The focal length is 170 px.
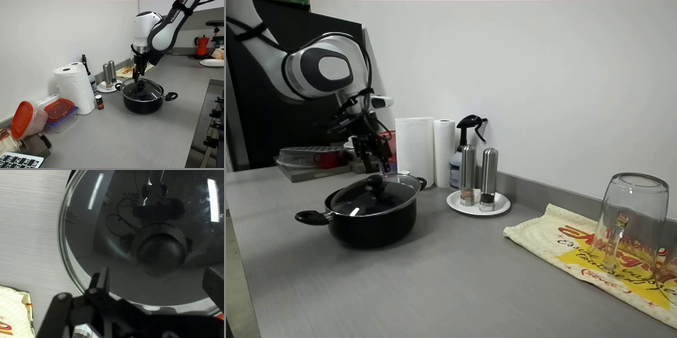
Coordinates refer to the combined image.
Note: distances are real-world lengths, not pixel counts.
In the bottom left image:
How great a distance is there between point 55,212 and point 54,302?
0.934 feet

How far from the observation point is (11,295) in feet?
1.52

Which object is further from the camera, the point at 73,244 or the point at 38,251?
the point at 38,251

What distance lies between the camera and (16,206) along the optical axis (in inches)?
14.42

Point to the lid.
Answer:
(160, 217)

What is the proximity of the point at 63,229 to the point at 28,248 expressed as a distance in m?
0.21

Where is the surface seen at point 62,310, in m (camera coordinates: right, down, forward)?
(-0.027, 0.032, 0.098)

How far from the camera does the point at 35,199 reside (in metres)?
0.35

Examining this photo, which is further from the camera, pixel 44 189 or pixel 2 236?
pixel 2 236

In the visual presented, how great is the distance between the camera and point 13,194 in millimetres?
354

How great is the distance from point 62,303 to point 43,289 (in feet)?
1.30

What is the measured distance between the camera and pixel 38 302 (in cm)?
49.6

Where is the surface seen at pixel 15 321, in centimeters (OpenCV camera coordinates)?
(-28.9, 20.2, 53.4)

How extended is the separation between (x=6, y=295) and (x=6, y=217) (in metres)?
0.21

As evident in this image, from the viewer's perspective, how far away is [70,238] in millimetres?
248

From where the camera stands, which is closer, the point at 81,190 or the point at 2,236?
the point at 81,190

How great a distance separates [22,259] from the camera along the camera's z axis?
431 mm

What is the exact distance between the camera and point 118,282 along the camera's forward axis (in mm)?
255
